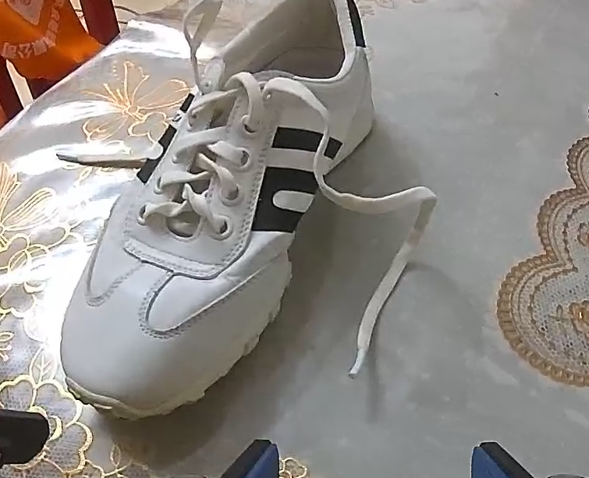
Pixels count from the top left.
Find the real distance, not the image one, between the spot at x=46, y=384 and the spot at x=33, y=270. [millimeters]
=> About 68 millimeters, straight-line.
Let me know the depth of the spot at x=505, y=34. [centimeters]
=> It's roughly 41.1 centimeters from the lens.
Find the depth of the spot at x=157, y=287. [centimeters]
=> I'd estimate 21.7 centimeters.
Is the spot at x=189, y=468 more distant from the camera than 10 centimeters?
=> yes
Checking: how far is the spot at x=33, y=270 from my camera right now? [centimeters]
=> Approximately 28.5 centimeters.
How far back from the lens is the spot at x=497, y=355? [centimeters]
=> Roughly 24.1 centimeters.
